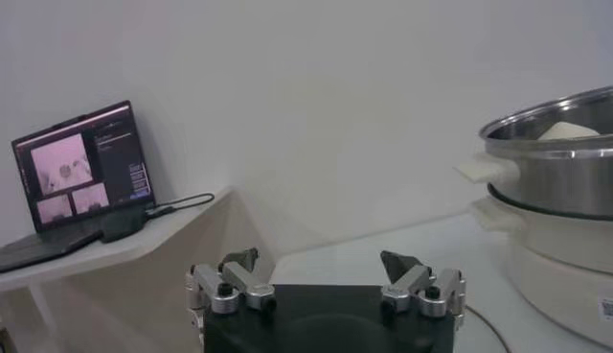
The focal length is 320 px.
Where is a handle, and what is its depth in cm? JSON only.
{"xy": [488, 168], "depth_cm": 34.8}
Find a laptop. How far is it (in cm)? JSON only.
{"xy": [79, 158], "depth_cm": 76.8}
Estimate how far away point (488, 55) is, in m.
0.633
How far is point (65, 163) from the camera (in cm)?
77.7
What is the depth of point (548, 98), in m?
0.633
